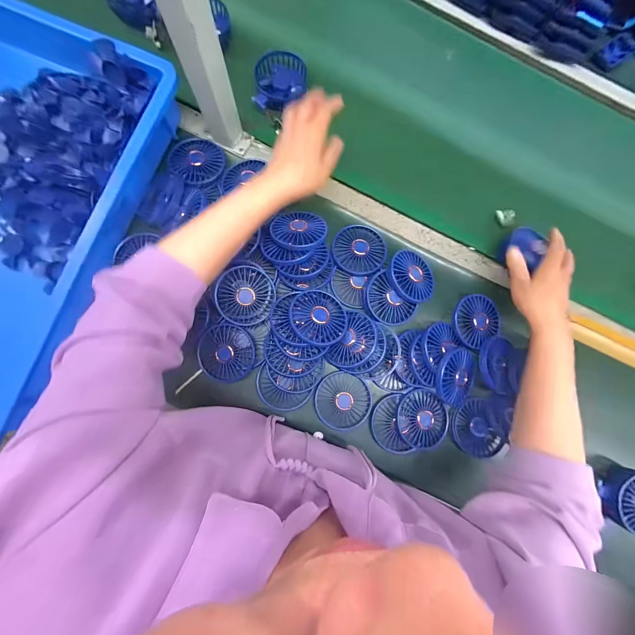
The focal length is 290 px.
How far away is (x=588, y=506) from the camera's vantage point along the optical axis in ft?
1.00

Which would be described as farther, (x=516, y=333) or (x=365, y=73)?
(x=365, y=73)

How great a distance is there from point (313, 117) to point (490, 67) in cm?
42.8

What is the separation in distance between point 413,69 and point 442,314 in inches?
20.33

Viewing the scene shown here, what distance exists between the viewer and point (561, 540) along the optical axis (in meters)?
0.27

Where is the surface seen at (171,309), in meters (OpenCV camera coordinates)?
(-0.155, -0.009, 0.305)

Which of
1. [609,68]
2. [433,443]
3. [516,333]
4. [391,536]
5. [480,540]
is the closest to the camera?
[391,536]

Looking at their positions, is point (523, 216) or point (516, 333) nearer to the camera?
point (516, 333)

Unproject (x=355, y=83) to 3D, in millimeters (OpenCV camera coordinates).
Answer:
(83, -514, 629)

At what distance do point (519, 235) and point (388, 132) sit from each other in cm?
38.3

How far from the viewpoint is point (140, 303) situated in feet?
0.92

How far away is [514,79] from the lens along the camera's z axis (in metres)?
0.52

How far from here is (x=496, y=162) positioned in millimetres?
600

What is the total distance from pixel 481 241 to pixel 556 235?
0.24 metres

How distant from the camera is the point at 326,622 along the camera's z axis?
175mm

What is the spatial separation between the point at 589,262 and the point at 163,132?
814 millimetres

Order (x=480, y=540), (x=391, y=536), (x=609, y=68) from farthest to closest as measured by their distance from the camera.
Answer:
(x=609, y=68), (x=480, y=540), (x=391, y=536)

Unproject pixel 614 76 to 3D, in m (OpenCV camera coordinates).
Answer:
(0.576, -0.467, 0.555)

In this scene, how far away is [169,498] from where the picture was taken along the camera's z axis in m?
0.20

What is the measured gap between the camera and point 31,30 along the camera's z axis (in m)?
0.43

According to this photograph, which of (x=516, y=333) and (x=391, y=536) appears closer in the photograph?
(x=391, y=536)

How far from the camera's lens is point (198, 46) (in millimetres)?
323

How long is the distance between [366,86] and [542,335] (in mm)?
617
